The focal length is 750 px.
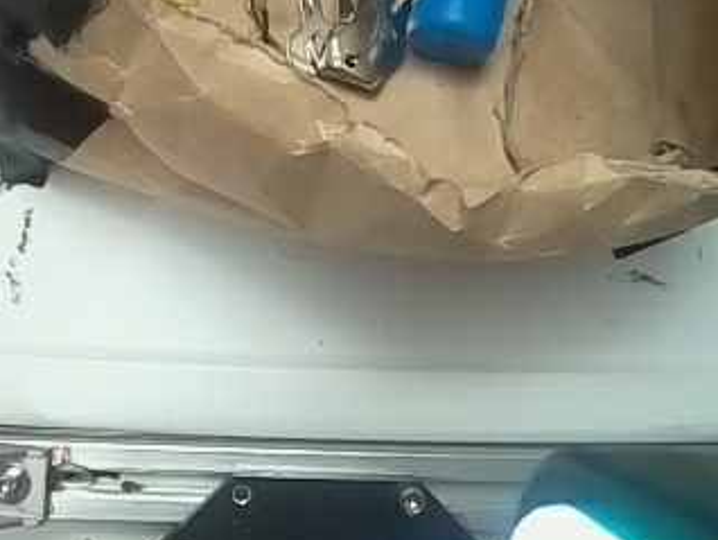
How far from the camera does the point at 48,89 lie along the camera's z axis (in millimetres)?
195

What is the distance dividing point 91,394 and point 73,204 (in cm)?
7.2

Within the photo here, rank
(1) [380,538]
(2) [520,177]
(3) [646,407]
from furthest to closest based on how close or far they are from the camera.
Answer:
1. (3) [646,407]
2. (1) [380,538]
3. (2) [520,177]

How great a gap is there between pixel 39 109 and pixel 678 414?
0.836ft

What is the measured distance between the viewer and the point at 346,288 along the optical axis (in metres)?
0.28

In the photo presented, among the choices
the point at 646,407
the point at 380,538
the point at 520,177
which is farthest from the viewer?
the point at 646,407

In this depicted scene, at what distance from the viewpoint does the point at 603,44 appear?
0.31 meters

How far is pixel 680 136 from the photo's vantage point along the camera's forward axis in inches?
11.65

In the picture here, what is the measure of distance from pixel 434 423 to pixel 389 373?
2.5 centimetres

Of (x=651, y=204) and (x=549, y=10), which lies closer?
(x=651, y=204)

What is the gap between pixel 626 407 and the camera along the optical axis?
298 mm

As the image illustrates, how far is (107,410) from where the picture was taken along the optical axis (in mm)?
267

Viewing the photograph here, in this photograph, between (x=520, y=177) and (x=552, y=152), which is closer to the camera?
(x=520, y=177)

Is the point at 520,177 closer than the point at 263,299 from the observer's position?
Yes

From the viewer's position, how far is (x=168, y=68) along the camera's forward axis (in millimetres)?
161

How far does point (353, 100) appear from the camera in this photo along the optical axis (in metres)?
0.29

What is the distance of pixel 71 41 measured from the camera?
0.541 ft

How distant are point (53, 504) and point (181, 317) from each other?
85mm

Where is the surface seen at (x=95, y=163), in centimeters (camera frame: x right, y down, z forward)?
(-8.1, -3.4, 22.5)

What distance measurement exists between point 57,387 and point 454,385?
14.8cm

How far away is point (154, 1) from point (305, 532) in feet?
0.58

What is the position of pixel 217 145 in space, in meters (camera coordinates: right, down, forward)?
(-0.033, -0.030, 0.177)

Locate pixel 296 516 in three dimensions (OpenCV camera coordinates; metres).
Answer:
(-0.020, 0.084, 0.255)
